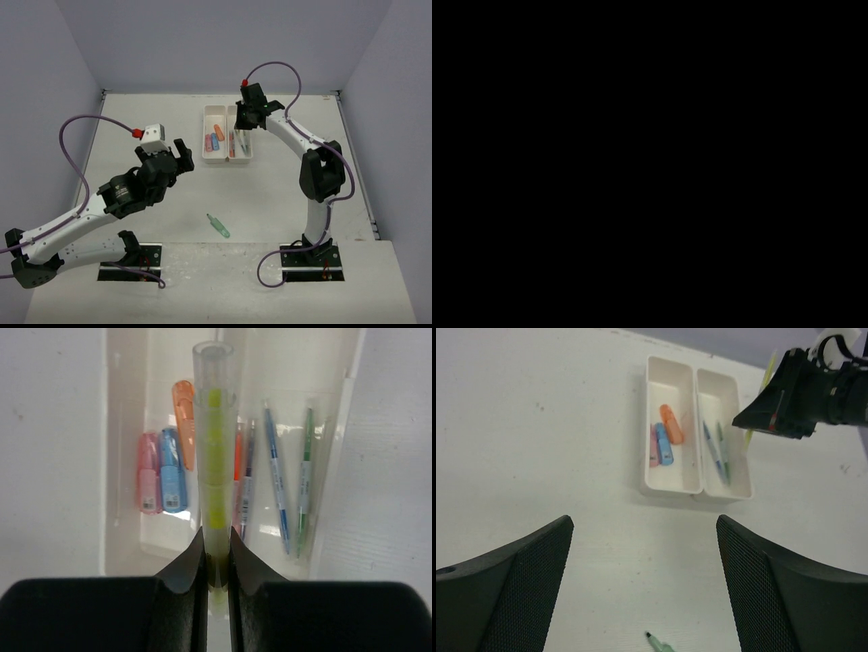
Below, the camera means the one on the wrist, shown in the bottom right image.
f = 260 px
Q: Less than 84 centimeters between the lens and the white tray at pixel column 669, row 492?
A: Yes.
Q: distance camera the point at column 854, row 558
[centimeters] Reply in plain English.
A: The camera sees the point at column 854, row 558 at a depth of 55.5 centimeters.
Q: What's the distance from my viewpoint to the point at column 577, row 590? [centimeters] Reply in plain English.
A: Along the camera's viewing axis, the point at column 577, row 590 is 37.4 centimeters out.
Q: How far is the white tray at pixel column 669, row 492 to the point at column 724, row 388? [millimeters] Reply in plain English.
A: The direct distance between the white tray at pixel column 669, row 492 and the point at column 724, row 388 works out to 288 millimeters.
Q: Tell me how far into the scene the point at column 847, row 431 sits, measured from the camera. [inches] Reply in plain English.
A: In camera coordinates, the point at column 847, row 431 has a depth of 27.5 inches.
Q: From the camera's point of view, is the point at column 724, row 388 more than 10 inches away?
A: Yes.
